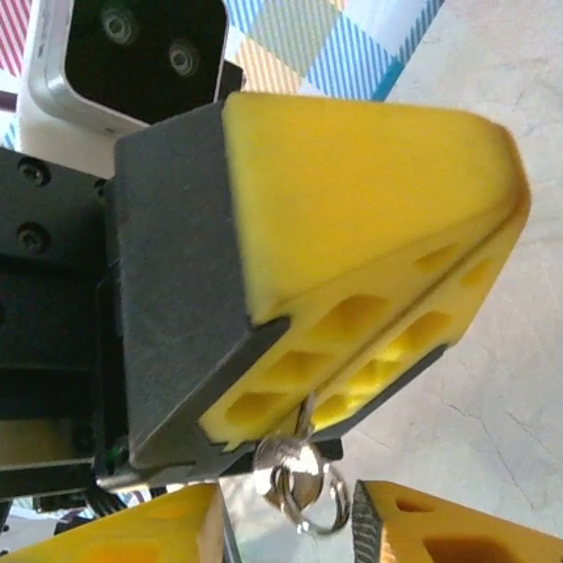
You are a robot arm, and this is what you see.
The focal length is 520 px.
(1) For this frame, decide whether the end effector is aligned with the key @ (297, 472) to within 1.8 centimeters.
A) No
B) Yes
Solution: B)
